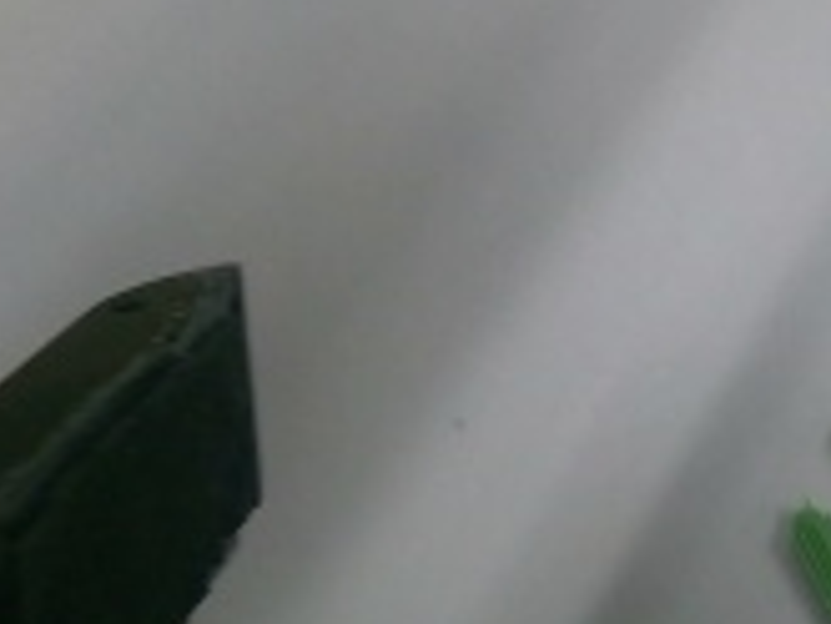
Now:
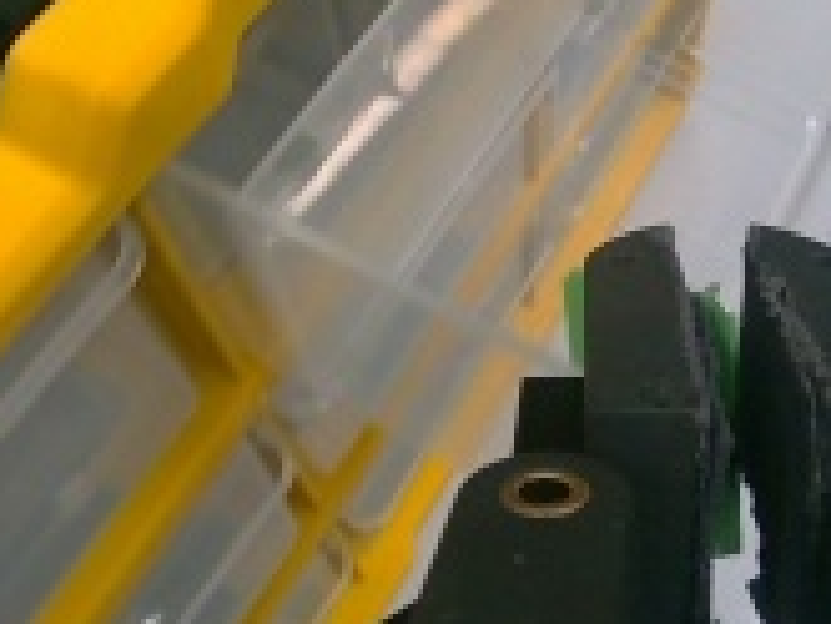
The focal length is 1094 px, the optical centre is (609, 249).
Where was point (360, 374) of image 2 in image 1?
out of view
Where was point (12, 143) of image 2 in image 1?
out of view
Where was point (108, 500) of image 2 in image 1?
out of view
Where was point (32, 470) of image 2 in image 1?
out of view
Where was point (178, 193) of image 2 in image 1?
out of view
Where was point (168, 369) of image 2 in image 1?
out of view
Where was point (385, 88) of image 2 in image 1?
out of view
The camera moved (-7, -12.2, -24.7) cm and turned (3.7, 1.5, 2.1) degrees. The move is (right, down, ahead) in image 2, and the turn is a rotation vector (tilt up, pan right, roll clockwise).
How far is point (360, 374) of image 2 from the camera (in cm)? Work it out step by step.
Same point in image 1: out of view, so can't triangulate
Estimated depth ≈ 17.7 cm
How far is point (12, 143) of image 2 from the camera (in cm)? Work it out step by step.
Same point in image 1: out of view, so can't triangulate
Estimated depth ≈ 12.9 cm
